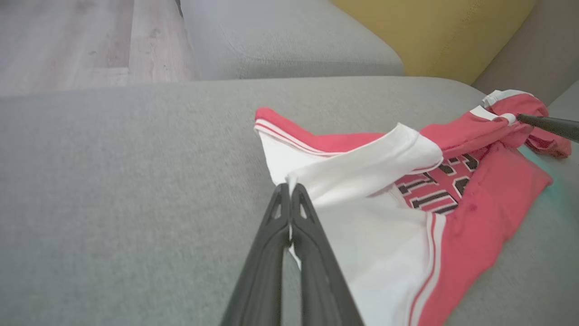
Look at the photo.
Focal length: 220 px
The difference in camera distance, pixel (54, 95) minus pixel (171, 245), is 8.3 centimeters.
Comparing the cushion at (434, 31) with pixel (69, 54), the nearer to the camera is the cushion at (434, 31).
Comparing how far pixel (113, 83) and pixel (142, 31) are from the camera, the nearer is pixel (113, 83).
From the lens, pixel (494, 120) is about 28.1 centimeters away.
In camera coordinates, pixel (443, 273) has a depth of 16.6 centimeters.
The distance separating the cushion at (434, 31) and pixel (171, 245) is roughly 82.6 centimeters.
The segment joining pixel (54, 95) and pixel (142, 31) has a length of 121.9 centimeters.
